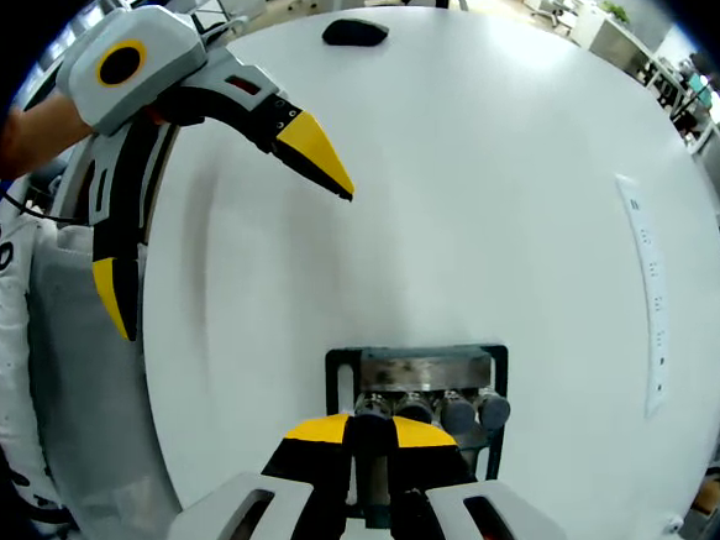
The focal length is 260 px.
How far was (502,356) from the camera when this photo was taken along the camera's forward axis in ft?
0.55

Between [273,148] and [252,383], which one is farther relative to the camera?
[252,383]

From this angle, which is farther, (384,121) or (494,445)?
(384,121)

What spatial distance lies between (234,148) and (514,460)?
0.41 metres

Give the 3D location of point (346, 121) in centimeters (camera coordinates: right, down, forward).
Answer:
(-1.4, -15.2, 23.8)

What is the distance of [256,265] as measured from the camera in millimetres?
211

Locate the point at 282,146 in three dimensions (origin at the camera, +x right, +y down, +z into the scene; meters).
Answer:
(-0.037, -0.060, 0.113)

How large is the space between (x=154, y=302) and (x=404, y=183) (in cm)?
27.7

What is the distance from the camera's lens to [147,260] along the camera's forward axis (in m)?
0.23

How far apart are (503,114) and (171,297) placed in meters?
0.41

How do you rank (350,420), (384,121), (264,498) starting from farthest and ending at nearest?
1. (384,121)
2. (350,420)
3. (264,498)

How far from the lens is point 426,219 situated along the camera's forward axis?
0.673ft

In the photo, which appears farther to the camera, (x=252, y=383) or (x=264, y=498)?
(x=252, y=383)

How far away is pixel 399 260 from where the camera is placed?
0.20m

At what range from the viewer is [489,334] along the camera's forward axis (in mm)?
180

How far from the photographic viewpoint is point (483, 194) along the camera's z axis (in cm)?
20.6

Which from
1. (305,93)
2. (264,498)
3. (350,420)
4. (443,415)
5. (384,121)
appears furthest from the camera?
(305,93)

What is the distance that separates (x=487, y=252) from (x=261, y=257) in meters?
0.19

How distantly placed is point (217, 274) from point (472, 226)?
224 mm

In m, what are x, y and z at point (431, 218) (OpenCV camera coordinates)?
(0.058, -0.043, 0.205)

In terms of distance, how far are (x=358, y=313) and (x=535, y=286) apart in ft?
0.49

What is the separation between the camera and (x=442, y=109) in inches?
9.15

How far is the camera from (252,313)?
202 mm
